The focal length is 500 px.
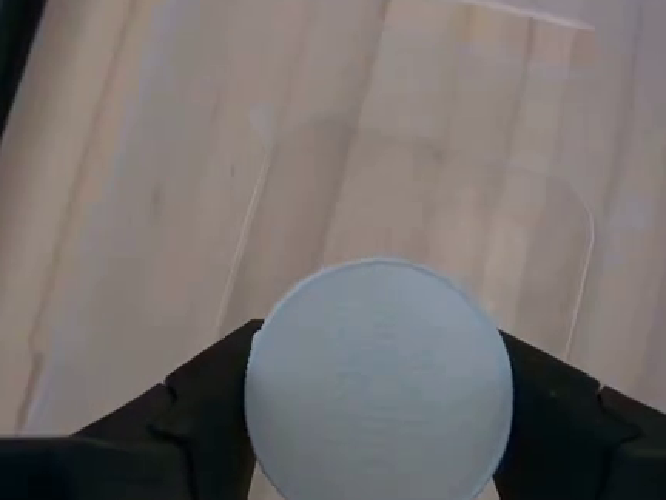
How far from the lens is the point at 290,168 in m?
0.173

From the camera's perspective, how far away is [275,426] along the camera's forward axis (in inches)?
3.10

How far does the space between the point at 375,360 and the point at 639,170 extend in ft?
0.463

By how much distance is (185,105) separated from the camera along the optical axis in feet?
0.580

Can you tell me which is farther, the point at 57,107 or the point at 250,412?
the point at 57,107

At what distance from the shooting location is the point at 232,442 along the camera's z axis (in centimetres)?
7.5

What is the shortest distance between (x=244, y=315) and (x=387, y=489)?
0.324ft

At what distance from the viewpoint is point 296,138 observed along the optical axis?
175 millimetres

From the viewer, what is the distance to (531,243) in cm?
16.9

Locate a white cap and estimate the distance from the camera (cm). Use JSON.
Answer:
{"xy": [380, 389], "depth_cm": 8.0}

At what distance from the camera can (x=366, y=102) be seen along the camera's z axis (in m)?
0.176

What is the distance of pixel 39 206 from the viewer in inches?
6.79

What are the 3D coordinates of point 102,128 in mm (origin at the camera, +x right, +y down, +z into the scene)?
(-82, -43, 176)

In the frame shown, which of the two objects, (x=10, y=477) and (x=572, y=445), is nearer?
(x=10, y=477)

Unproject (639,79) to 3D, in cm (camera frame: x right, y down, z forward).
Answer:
(10.7, -6.0, 17.6)

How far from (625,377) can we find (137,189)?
176 mm

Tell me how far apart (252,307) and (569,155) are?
12.0cm
